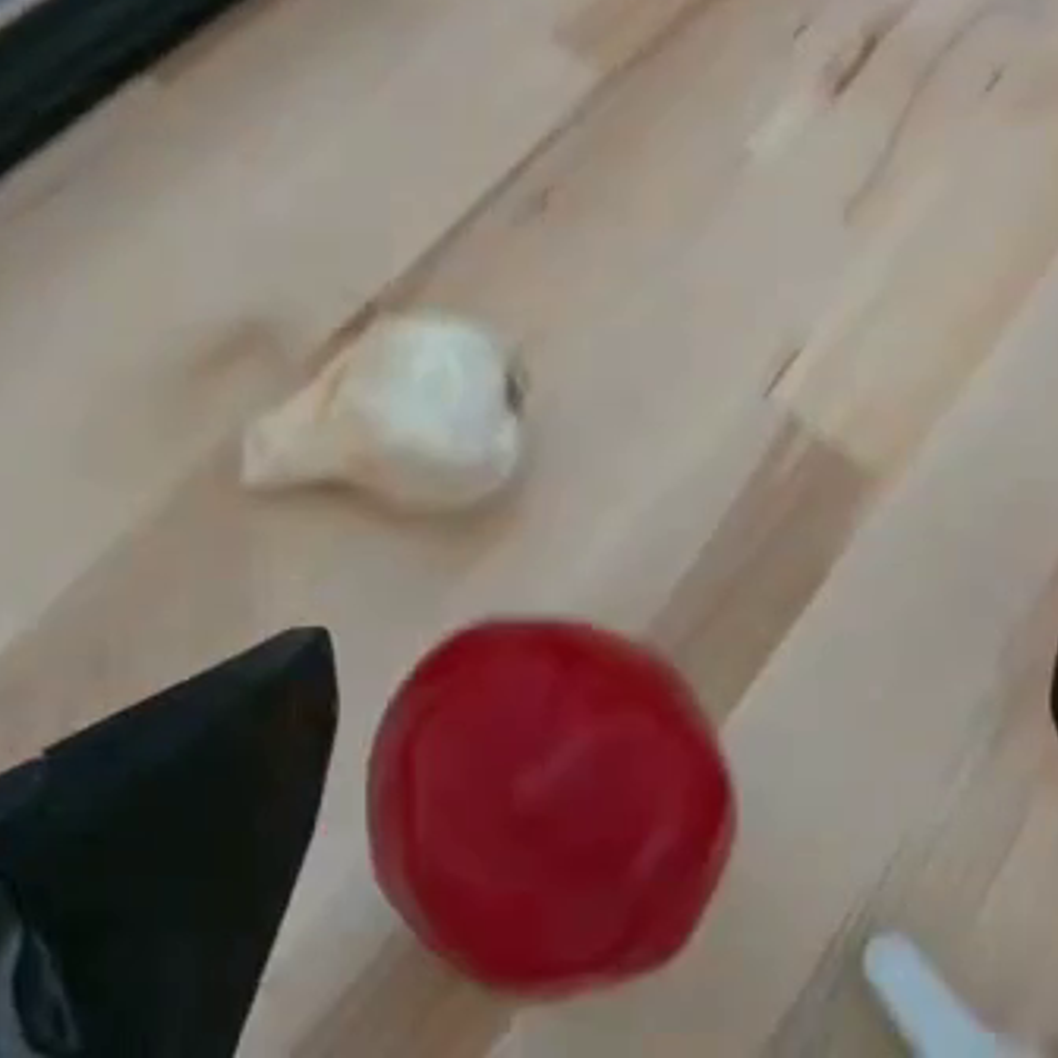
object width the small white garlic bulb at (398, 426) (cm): 3.9
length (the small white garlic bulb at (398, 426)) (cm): 5.6
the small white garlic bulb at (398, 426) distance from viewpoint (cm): 21.4
